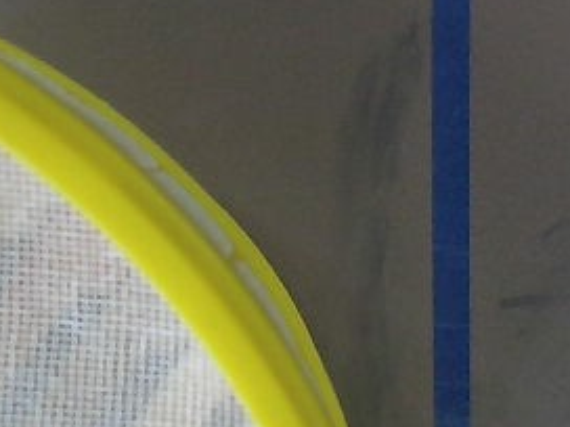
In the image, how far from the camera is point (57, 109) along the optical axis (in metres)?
0.115

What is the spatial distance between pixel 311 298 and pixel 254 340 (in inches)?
5.53

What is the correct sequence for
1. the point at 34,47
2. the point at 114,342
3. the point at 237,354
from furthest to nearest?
the point at 34,47 → the point at 114,342 → the point at 237,354

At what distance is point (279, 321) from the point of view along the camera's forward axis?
127mm

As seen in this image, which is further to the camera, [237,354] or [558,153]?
[558,153]

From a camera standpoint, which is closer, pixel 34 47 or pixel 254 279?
pixel 254 279

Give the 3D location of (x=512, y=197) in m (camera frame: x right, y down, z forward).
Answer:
(0.060, -0.004, 0.258)

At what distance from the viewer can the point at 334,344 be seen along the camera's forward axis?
25.7cm

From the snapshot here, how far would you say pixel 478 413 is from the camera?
10.17 inches

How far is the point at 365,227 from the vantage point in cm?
25.7

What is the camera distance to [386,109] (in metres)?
0.257

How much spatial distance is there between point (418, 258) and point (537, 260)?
32 millimetres

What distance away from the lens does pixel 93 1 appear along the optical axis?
0.256 metres

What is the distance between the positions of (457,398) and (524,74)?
8.8cm

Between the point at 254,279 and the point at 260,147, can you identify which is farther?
the point at 260,147

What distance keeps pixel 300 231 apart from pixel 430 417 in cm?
6.2

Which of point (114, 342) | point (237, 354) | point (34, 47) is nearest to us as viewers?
point (237, 354)

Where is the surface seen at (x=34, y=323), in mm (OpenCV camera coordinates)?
(-38, 17, 147)

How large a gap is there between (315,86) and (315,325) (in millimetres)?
63

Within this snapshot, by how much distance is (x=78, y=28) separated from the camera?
0.256 m

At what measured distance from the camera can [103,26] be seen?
10.08 inches

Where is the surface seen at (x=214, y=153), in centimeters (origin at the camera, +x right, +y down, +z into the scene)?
(-1.8, -1.5, 25.7)
